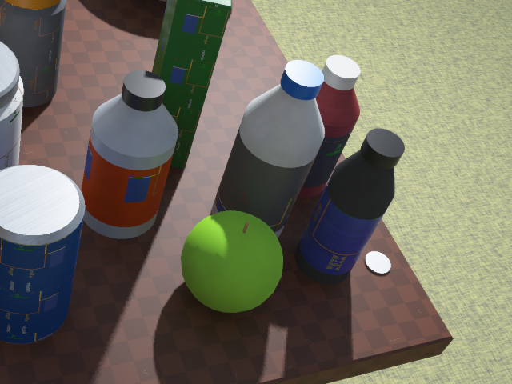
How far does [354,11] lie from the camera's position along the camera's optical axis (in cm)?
245.8

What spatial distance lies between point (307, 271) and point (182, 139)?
0.517ft

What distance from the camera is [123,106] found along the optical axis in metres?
0.569

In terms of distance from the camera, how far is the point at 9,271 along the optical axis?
0.491m

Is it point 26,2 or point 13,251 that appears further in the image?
point 26,2

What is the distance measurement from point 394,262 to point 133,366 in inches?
10.27

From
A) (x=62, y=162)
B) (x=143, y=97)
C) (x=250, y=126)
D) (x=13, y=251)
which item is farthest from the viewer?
(x=62, y=162)

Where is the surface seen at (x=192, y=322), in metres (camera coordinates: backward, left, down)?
(-0.607, 0.049, 0.100)

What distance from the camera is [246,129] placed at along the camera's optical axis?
60.2cm

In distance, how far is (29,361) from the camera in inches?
21.64

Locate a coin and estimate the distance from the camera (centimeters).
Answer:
(378, 262), 69.7 centimeters

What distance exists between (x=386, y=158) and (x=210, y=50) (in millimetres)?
163

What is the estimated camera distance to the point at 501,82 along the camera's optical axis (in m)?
2.409

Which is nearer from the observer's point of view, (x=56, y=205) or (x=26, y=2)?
(x=56, y=205)

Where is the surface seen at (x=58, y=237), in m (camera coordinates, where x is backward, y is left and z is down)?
(-0.480, 0.120, 0.028)

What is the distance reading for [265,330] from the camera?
0.620 m

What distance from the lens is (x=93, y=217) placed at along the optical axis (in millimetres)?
631

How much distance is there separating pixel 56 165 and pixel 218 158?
148 millimetres
